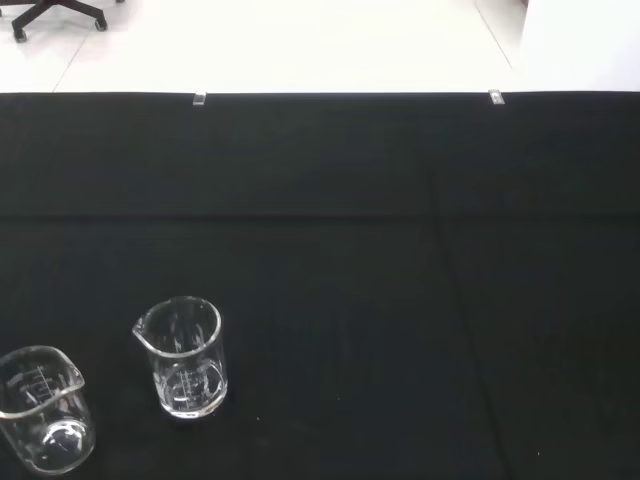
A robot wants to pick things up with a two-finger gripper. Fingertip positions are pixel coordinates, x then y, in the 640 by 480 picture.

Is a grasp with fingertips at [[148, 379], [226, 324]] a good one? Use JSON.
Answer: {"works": true}

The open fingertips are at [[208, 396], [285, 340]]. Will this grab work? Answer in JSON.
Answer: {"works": false, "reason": "misses"}

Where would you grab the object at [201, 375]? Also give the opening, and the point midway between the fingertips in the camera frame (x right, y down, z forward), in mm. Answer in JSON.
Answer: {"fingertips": [[128, 358], [232, 334]], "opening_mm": 90, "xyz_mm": [-124, 93, 539]}

